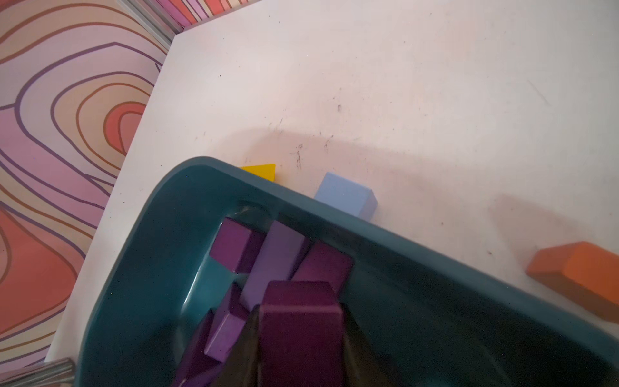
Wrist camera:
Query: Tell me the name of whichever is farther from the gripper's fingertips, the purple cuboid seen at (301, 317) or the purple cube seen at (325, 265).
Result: The purple cube.
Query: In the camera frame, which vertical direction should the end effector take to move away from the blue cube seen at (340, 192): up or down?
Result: Down.
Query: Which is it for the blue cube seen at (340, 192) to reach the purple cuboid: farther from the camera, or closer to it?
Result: Closer.
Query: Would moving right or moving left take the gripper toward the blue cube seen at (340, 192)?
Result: Right.
